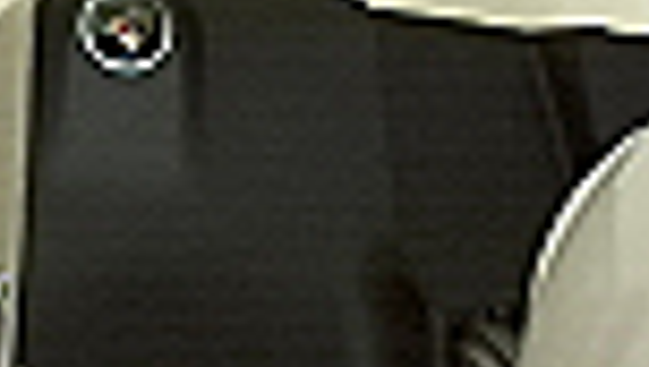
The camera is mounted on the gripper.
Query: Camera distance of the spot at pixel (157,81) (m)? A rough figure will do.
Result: Approx. 0.48 metres.
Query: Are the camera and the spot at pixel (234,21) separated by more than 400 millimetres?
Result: Yes.
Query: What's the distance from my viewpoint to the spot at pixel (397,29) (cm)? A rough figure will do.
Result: Approx. 61 centimetres.
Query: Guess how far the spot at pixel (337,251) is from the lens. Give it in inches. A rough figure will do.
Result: Approx. 19 inches.
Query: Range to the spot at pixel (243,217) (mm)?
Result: Approx. 469 millimetres.
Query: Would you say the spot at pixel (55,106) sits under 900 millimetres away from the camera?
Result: Yes.
